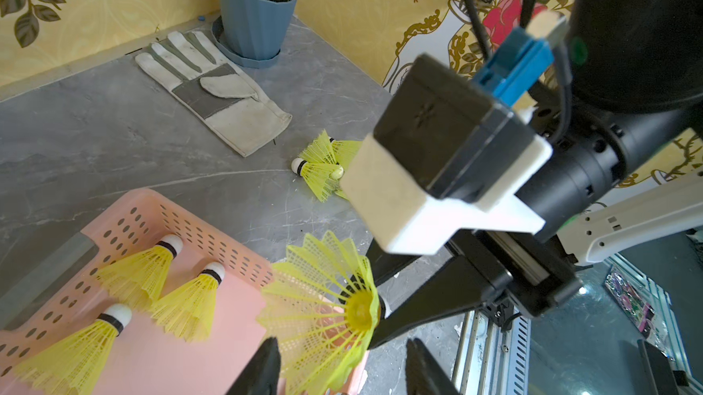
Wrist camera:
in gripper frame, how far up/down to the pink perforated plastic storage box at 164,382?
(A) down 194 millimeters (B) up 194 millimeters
(A) down 194 millimeters
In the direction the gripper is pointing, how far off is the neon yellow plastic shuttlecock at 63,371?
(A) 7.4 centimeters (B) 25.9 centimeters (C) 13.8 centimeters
(A) 7.4 centimeters
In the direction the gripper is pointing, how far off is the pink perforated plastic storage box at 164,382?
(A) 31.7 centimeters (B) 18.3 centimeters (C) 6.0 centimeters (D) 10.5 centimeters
(D) 10.5 centimeters
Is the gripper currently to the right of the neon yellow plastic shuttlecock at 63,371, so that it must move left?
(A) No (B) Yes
(B) Yes
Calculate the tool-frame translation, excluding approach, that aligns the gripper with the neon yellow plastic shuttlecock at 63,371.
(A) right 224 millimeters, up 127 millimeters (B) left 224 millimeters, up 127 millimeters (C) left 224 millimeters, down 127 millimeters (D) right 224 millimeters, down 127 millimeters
(C) left 224 millimeters, down 127 millimeters
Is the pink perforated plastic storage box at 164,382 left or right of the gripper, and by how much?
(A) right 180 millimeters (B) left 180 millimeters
(B) left 180 millimeters
